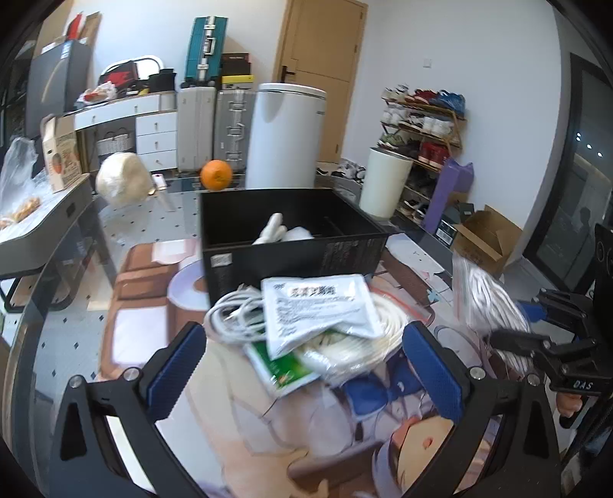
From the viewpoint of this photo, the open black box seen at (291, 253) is 192 mm away.
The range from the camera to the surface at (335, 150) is 2607 mm.
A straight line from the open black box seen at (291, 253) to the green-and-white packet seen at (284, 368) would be 91 mm long.
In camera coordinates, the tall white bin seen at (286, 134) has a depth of 375 mm.
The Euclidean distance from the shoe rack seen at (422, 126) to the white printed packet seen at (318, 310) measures 1675 mm.
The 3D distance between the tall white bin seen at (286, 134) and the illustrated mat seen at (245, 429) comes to 415 mm.
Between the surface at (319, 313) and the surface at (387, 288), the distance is 137 mm.
